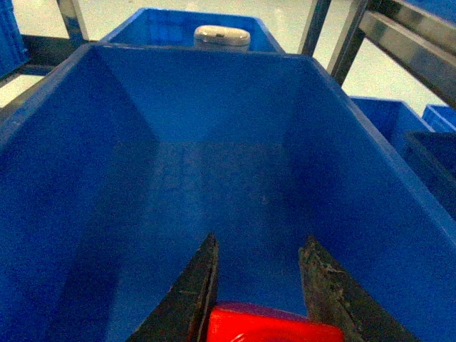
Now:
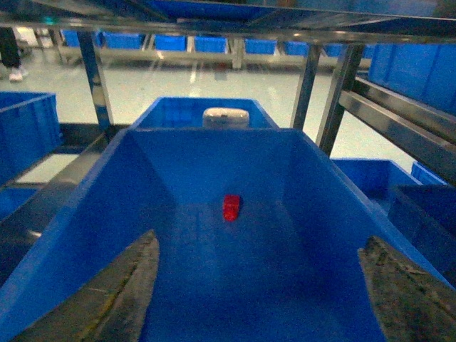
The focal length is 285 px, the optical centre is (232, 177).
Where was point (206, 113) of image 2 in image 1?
[198, 31]
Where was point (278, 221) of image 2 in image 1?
[277, 166]
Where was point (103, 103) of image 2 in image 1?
[73, 14]
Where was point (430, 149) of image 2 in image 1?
out of view
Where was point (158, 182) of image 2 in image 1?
[136, 114]
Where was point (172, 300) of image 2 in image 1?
[146, 256]
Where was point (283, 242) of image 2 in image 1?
[281, 192]
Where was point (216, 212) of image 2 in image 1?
[205, 153]
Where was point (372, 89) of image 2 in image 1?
[403, 9]
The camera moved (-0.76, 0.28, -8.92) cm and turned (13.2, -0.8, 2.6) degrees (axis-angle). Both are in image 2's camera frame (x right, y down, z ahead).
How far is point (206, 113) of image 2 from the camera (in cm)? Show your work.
In image 1: (198, 31)
Lens distortion: small
With the camera's turn undone = (198, 31) rotated by (-13.2, 0.8, -2.6) degrees = (200, 108)
Shift in x = 200 - 206 = -6 px, too small to triangulate
Estimated depth ≈ 83.0 cm
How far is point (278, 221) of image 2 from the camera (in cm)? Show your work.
In image 1: (277, 166)
Lens distortion: small
With the camera's turn undone = (277, 166) rotated by (-13.2, 0.8, -2.6) degrees = (283, 230)
Shift in y = 230 - 221 = 9 px, too small to triangulate
Estimated depth ≈ 58.9 cm
